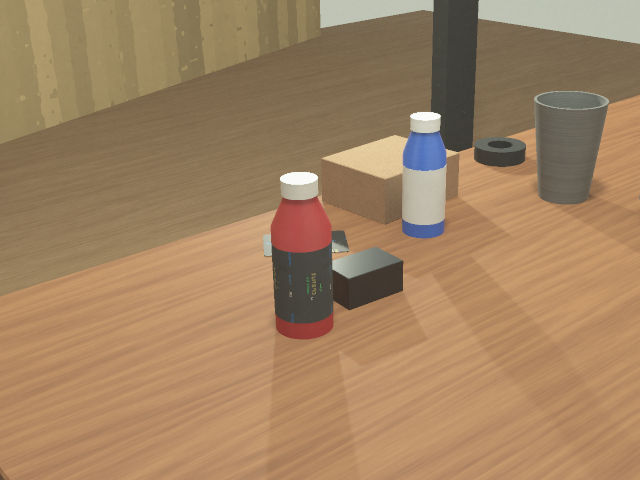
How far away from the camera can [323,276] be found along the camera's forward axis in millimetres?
725

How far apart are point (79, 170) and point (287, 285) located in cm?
315.6

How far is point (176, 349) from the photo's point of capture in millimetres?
732

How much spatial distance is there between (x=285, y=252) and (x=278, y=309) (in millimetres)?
57

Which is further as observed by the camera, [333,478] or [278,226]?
[278,226]

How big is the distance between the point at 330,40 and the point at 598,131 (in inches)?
206.71

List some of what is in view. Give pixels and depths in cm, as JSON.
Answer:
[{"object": "cup", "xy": [567, 143], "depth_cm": 96.4}, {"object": "bottle", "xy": [424, 178], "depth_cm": 89.8}]

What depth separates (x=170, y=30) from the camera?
4.910 m

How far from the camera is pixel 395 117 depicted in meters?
4.302

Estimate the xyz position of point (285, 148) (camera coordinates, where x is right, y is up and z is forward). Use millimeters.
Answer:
(-151, 400, 3905)

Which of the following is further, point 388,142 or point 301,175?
point 388,142

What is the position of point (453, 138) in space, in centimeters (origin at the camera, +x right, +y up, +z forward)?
(40.7, 31.0, 272.6)

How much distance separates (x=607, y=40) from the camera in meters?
5.812

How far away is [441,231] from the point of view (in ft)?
3.053

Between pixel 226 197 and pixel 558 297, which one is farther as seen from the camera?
pixel 226 197

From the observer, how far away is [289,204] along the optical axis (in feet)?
2.316

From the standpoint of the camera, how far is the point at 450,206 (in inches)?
39.51

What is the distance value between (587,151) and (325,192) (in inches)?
11.47
